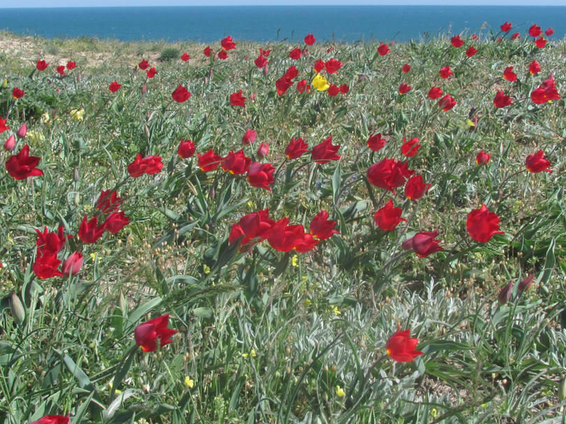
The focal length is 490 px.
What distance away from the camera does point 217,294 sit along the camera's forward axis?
144cm

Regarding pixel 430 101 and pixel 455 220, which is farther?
pixel 430 101

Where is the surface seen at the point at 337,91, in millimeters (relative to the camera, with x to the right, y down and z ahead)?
(383, -855, 3471)

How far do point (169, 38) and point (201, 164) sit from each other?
60.1 ft

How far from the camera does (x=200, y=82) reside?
18.0ft

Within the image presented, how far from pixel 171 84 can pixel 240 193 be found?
11.3 feet

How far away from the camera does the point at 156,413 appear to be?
55.8 inches

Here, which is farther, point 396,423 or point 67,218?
point 67,218

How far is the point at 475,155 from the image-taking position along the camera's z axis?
137 inches

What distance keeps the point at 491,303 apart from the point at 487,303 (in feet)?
0.08

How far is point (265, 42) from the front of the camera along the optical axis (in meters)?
9.58

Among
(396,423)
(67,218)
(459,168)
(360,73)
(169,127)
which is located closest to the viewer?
(396,423)

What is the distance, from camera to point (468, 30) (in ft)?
22.8

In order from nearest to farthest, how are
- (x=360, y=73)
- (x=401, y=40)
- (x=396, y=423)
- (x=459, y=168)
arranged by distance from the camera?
(x=396, y=423), (x=459, y=168), (x=360, y=73), (x=401, y=40)

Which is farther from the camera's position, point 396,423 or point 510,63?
point 510,63

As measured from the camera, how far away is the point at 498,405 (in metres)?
1.46

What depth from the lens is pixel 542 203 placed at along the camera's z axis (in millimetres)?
2736

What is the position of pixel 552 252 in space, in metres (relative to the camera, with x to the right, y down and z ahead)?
(1.15, 0.17, 2.08)

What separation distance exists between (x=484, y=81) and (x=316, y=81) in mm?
2547

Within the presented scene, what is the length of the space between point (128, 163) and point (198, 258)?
5.05 feet

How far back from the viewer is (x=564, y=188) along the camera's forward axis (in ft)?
9.62

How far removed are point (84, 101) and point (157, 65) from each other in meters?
8.34

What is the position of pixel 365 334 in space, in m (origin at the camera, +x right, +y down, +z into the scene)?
(0.30, 0.44, 1.76)
